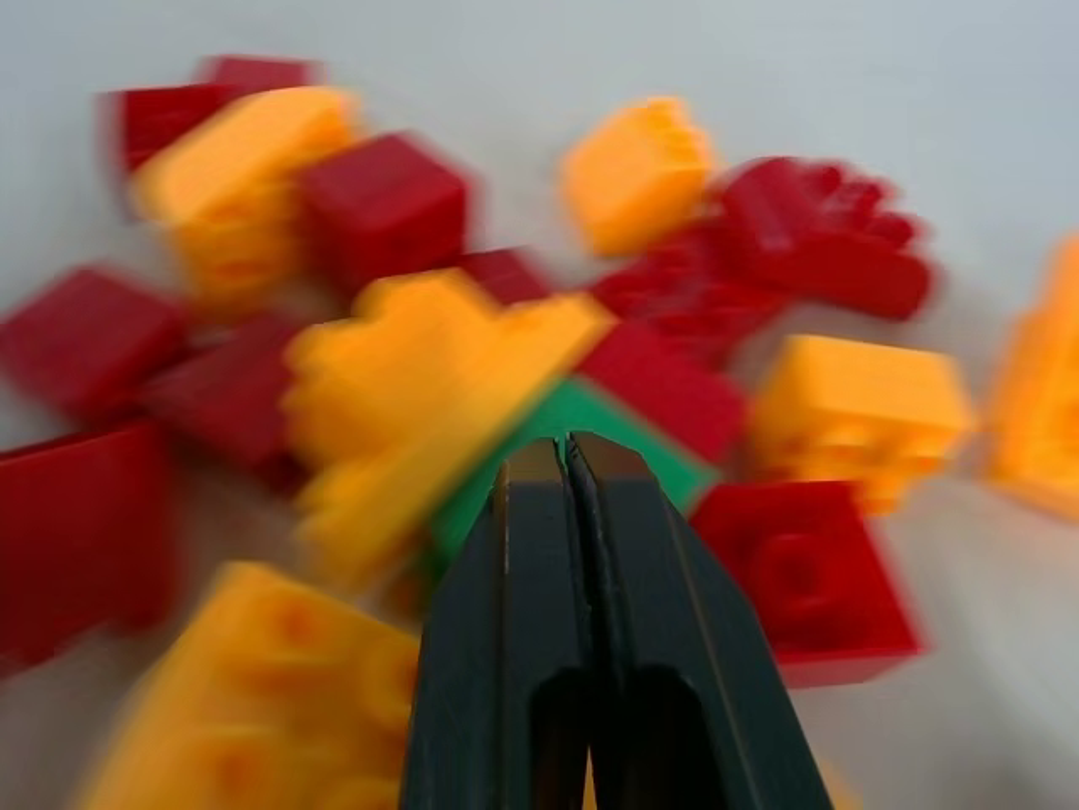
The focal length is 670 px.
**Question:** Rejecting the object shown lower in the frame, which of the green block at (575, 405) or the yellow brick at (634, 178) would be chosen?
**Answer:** The yellow brick.

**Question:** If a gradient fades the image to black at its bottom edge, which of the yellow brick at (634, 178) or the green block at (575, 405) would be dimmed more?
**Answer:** The green block.

